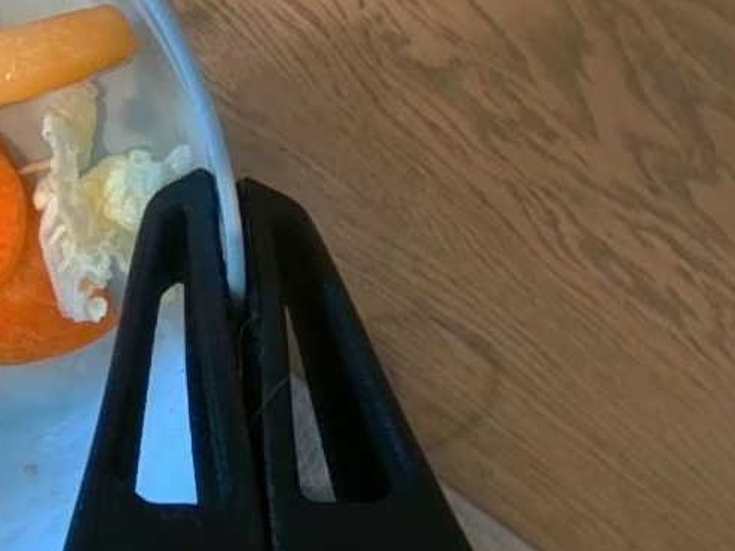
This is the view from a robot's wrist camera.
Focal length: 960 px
The distance from the camera to the surface at column 305, row 15 is 62.3cm.
The surface at column 582, row 327 and the surface at column 563, row 54 are 20.8cm apart.
From the lens, the surface at column 695, row 259 is about 73.3cm away.
The depth of the surface at column 541, row 441 is 79.9cm.
